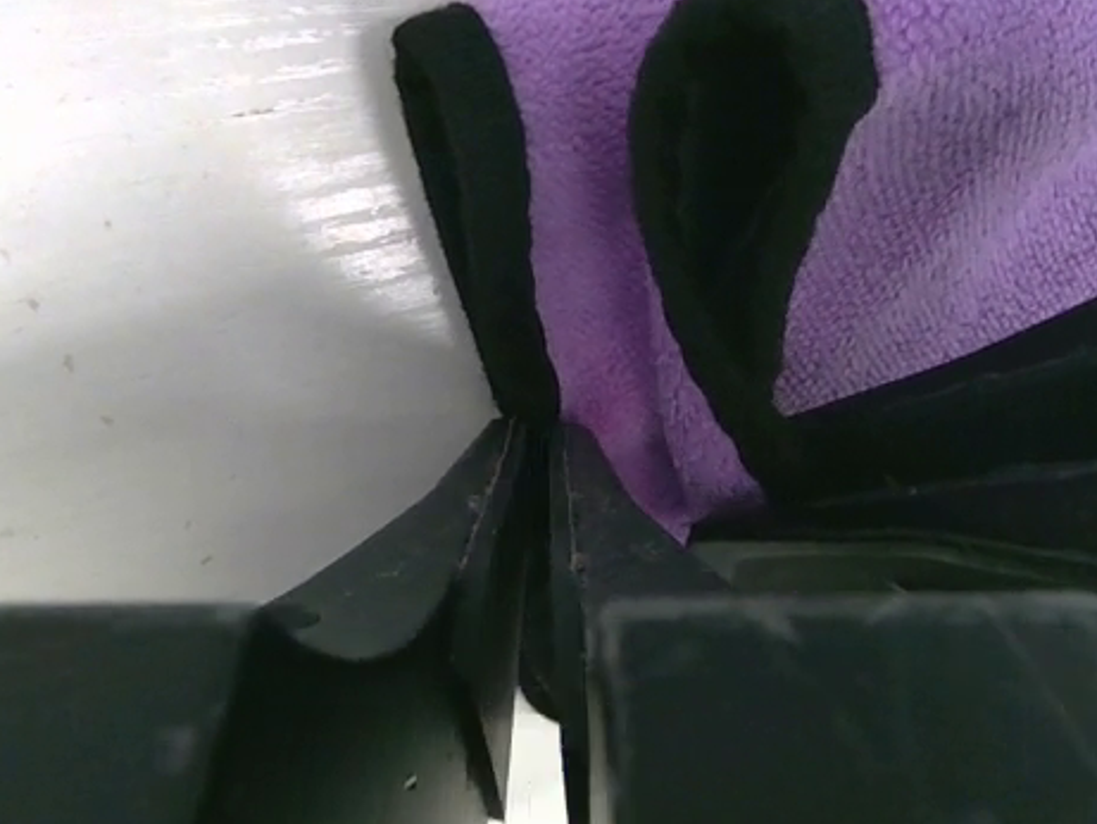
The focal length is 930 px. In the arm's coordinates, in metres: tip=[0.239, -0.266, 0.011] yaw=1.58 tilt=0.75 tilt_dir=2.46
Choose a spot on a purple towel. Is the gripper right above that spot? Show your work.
Purple towel: pixel (841, 146)
Where the gripper would land: (534, 435)
Offset right in the picture ≈ 0.026 m
Offset up in the picture ≈ 0.049 m
Picture right, in the arm's axes = (cos(yaw), sin(yaw)) = (cos(1.58), sin(1.58)) = (-0.009, 1.000)
Picture up, in the arm's axes = (-sin(yaw), cos(yaw)) = (-1.000, -0.009)
Move = offset right × picture right + offset up × picture up = 0.026 × (-0.009, 1.000) + 0.049 × (-1.000, -0.009) = (-0.049, 0.026) m
Target = tip + move = (0.239, -0.266) + (-0.049, 0.026) = (0.190, -0.240) m
Length of the move = √((-0.049)² + 0.026²) = 0.055 m
Lined up (within 0.02 m)? 0.055 ≥ 0.02, so no
